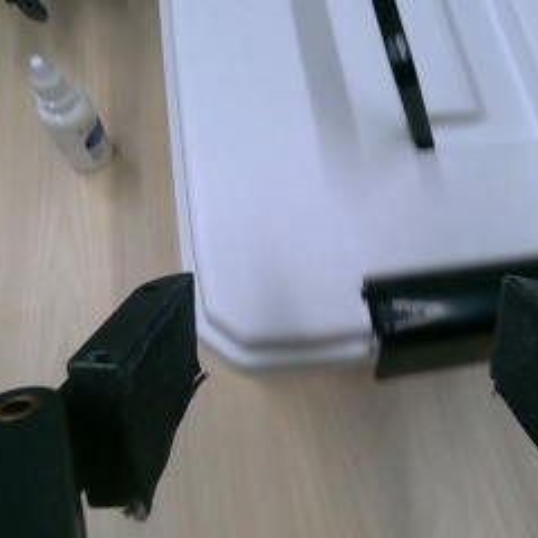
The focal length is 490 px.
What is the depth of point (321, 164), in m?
0.169
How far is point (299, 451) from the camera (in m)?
0.274
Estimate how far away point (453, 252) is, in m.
0.161
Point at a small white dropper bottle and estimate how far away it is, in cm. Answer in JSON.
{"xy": [66, 106], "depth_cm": 27.0}
